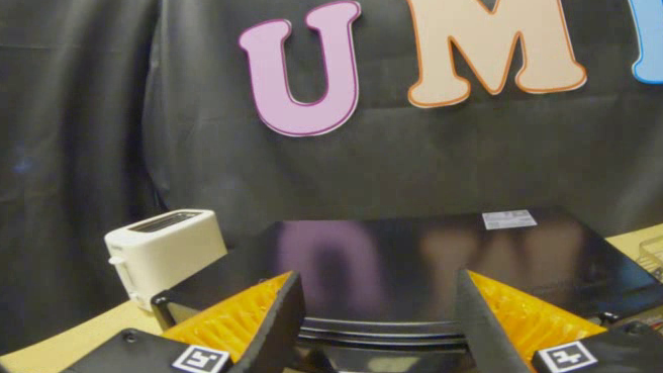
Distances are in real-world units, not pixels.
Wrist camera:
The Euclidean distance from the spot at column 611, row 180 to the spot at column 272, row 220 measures 74.7 centimetres.
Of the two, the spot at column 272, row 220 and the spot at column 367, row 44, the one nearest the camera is the spot at column 367, row 44.
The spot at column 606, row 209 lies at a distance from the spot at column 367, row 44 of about 62.8 centimetres.
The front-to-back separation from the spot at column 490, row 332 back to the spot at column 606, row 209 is 40.8 centimetres.
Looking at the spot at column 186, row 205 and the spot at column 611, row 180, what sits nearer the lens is the spot at column 611, row 180.
